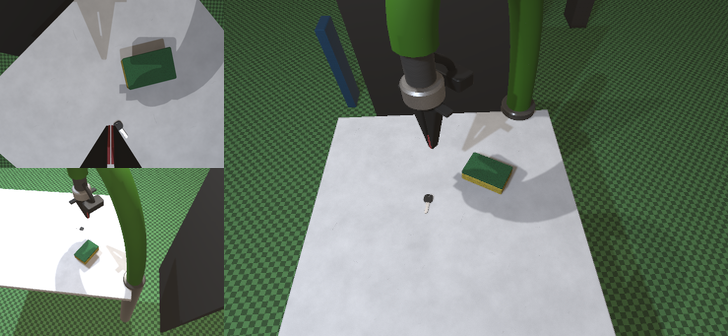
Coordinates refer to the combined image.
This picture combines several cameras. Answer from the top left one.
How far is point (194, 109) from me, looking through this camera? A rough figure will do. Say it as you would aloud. Twenty-four centimetres.
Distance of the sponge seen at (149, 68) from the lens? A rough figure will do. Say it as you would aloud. Twenty centimetres.
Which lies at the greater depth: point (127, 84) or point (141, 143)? Point (141, 143).
